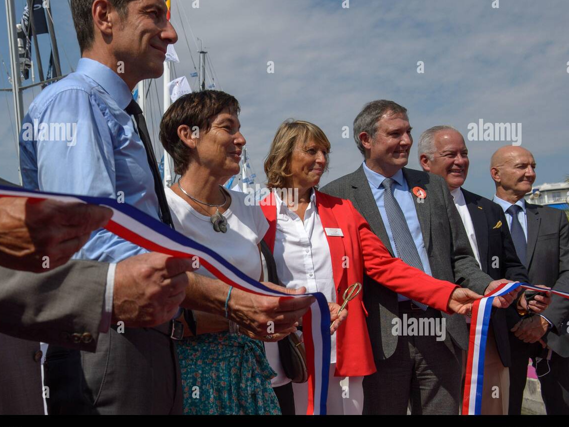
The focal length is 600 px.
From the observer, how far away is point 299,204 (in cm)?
404

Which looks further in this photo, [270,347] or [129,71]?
[270,347]

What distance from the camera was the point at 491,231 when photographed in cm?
475

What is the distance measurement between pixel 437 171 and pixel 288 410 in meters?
2.70

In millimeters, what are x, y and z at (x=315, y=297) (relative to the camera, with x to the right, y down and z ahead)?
(116, 316, 2249)

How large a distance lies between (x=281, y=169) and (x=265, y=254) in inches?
37.5

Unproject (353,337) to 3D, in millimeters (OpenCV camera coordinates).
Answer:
(421, 754, 3641)

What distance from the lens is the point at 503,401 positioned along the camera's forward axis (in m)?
4.51

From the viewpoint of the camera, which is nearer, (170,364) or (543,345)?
(170,364)

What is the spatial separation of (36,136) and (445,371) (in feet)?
9.58

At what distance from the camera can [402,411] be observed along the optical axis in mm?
3818

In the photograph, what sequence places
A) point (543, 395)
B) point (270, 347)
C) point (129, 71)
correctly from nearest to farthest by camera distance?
point (129, 71) → point (270, 347) → point (543, 395)

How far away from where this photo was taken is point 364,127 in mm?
4617

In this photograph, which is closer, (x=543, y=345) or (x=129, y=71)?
(x=129, y=71)

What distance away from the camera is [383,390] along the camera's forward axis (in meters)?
3.81

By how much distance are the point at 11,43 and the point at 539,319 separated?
13625 millimetres

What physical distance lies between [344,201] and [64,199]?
3.00 metres

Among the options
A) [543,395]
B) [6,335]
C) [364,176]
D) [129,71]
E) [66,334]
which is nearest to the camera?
[66,334]

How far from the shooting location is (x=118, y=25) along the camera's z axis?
230cm

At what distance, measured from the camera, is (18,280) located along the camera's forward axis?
4.74 feet

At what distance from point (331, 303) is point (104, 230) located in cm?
172

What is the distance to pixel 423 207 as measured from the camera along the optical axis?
4.20m

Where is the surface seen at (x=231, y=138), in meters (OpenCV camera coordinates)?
(-0.29, -0.41, 3.23)
